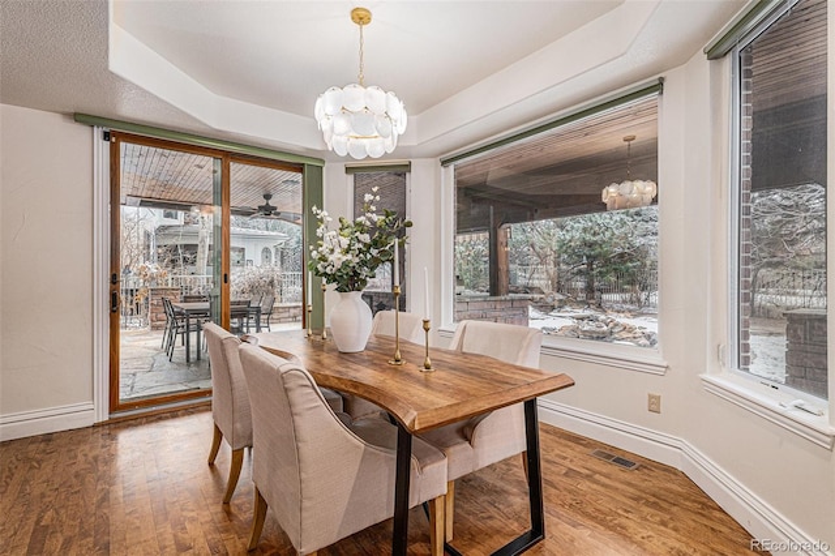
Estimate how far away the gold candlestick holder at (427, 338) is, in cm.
176.3
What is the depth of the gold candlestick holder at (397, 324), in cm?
190.1
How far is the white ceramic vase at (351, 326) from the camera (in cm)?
211.9
